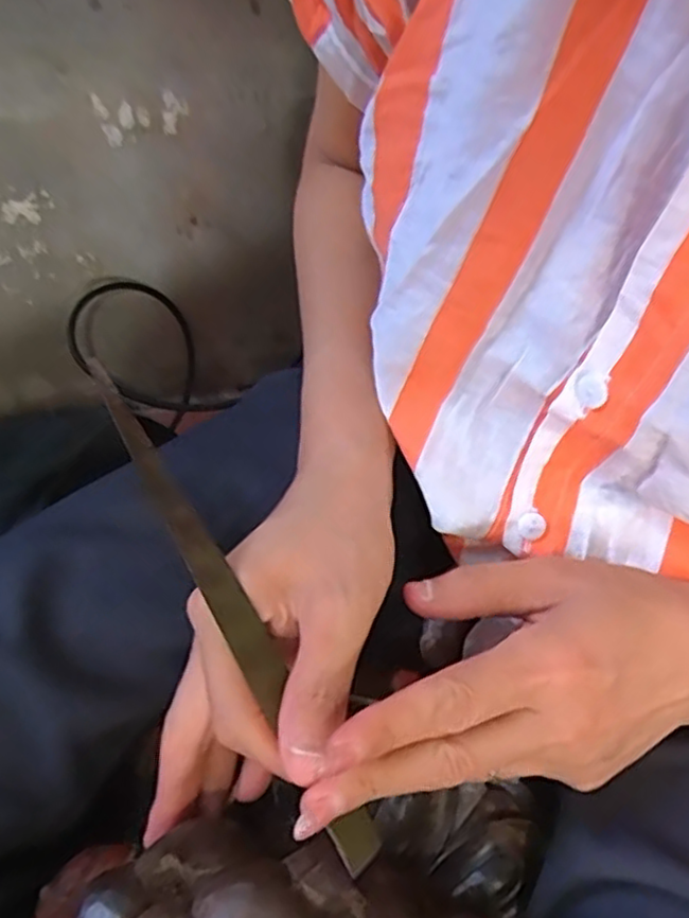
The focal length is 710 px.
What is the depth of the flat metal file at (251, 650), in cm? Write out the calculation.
Opposite edges: (94, 358), (363, 871)
Actual size ~ 19.8 cm
Size in the image = sqrt((363 - 94)**2 + (871 - 358)**2) = 579 px
Depth = focal length * actual size / size in the image = 710 * 19.8 / 579 = 24.3 cm
